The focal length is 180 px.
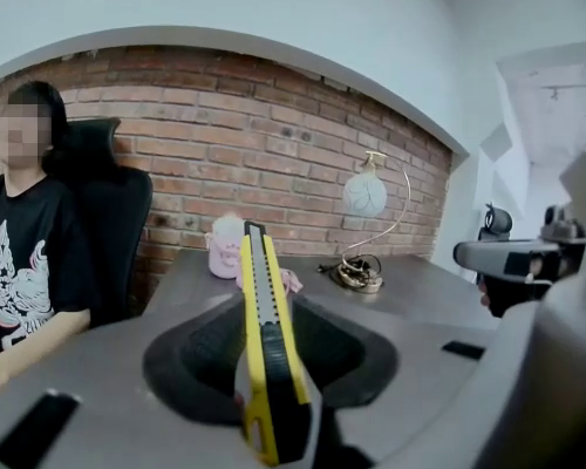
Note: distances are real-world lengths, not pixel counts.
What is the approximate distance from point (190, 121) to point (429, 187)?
3.909 ft

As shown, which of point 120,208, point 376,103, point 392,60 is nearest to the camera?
point 120,208

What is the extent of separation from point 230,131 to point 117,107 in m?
0.40

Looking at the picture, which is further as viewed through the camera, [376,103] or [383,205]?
[376,103]

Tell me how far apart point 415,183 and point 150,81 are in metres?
1.21

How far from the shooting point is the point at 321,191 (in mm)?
641

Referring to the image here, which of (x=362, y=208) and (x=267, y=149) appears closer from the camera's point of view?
(x=362, y=208)

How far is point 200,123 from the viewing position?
0.43m

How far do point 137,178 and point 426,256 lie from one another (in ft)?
4.84

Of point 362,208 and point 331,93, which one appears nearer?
point 362,208

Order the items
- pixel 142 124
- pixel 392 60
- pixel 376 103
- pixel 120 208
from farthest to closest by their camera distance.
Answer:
pixel 376 103 > pixel 392 60 > pixel 142 124 > pixel 120 208

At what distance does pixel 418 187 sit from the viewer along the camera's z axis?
0.83 metres

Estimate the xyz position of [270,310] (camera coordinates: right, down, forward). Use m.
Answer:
(-0.014, 0.051, 0.115)

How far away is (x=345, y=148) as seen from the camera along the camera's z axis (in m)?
0.62

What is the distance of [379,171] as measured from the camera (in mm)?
710

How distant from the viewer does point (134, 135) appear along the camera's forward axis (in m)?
0.36

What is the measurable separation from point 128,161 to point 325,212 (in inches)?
28.05

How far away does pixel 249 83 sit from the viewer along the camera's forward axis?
43.1 centimetres

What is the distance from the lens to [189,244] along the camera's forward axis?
533 mm

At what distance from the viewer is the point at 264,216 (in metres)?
0.59

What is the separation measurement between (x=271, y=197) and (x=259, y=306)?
500mm

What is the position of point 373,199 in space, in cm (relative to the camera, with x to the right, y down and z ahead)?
(21.8, -8.8, 45.6)

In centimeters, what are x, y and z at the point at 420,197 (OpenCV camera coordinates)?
(69.8, -17.9, 86.0)
